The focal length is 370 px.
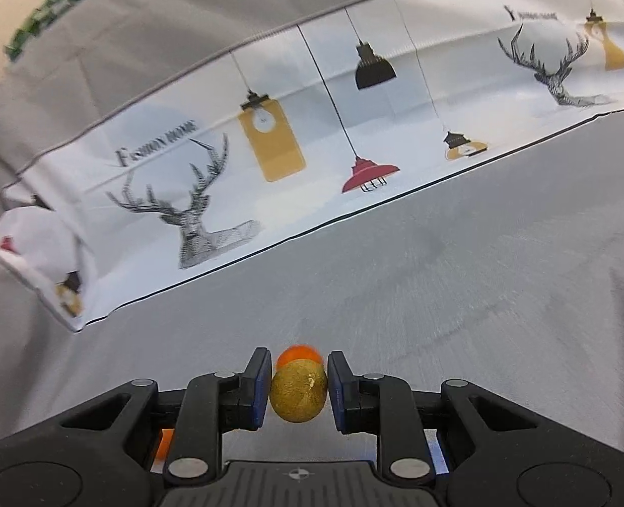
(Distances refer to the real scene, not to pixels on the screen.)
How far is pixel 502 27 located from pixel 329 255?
0.43 m

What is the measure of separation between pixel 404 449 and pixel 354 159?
47.9 cm

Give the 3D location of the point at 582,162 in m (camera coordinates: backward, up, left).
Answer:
(-0.361, 0.113, -0.328)

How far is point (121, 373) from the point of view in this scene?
35.7 centimetres

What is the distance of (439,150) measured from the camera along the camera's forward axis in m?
0.48

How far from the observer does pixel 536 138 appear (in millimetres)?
430

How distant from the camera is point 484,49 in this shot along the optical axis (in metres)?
0.45

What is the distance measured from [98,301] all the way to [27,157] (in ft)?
0.87

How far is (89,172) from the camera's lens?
486 mm

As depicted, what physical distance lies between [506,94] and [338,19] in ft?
0.90

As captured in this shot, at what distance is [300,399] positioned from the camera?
125 millimetres

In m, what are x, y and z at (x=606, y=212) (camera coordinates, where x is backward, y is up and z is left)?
(-0.292, 0.045, -0.295)

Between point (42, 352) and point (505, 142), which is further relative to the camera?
point (505, 142)

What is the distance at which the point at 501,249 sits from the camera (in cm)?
31.4

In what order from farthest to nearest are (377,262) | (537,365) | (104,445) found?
1. (377,262)
2. (537,365)
3. (104,445)

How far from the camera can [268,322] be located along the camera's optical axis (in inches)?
13.83

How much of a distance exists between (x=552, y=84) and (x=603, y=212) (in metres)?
0.31

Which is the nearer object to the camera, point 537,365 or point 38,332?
point 537,365

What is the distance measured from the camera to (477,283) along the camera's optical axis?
0.971 ft

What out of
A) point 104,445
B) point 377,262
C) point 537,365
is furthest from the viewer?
point 377,262

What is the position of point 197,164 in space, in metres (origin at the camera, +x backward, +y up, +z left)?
(-0.519, 0.130, 0.165)

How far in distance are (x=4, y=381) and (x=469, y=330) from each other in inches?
18.43

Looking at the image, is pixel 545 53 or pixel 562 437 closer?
pixel 562 437
